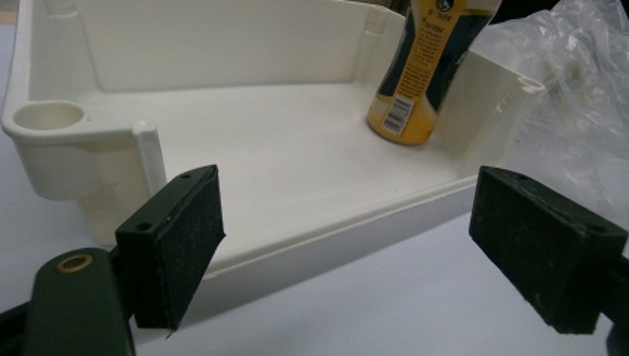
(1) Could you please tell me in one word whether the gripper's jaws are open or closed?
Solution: Open
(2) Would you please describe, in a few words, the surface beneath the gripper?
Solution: A plain, pale, flat surface
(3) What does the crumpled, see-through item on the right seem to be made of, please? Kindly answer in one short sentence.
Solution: It seems to be made of thin, clear plastic.
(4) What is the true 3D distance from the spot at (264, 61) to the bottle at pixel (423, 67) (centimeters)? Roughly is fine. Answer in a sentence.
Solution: That's roughly 14 centimetres.
